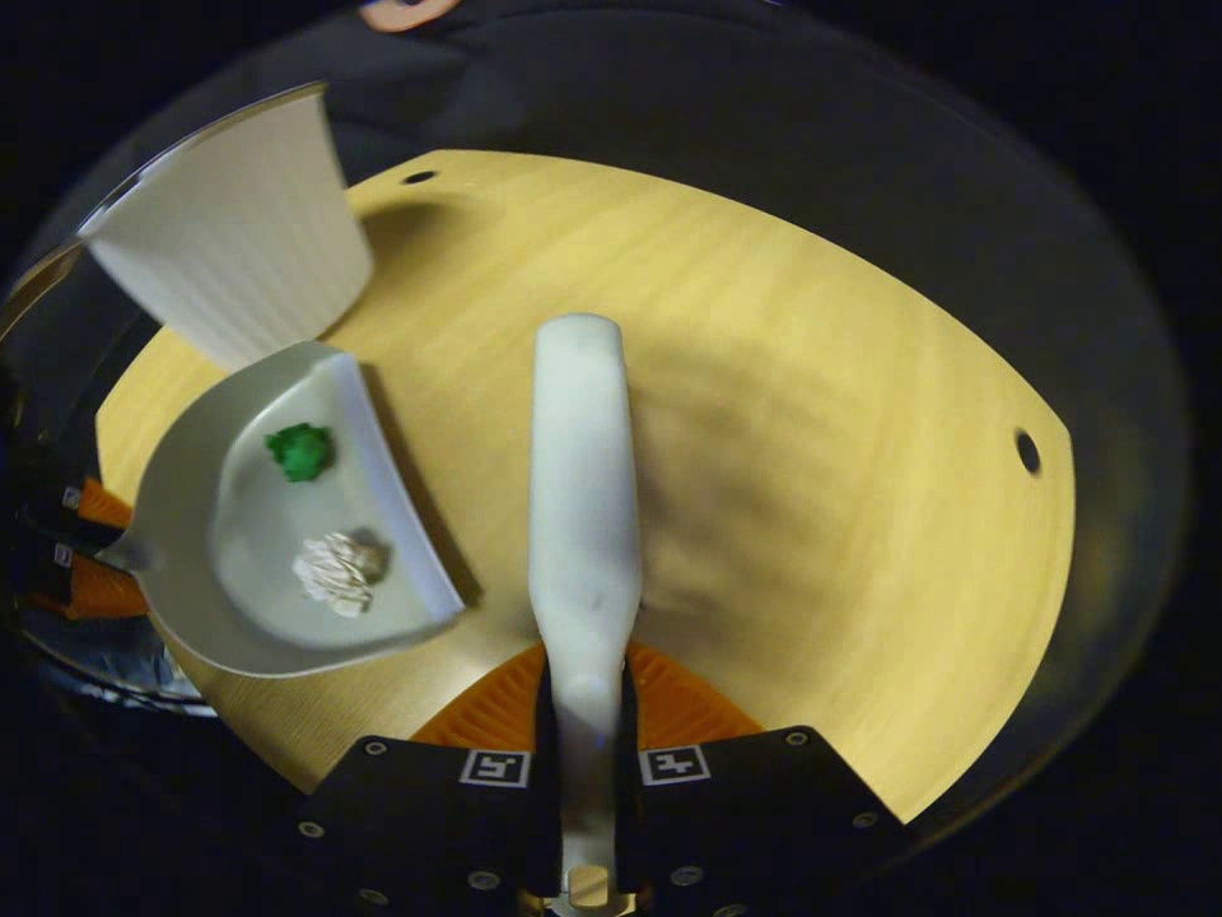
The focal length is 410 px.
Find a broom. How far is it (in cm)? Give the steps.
Position in the image: (583, 484)
Edges: (533, 615), (637, 615)
Span in the image = 637 - 533 = 104 px
Real span ≈ 2.8 cm
Depth = focal length · real span / span in the image = 410 · 2.8 / 104 = 11.0 cm
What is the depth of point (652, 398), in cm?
22.1
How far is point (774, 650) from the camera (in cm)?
16.4
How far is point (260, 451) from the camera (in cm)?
22.2
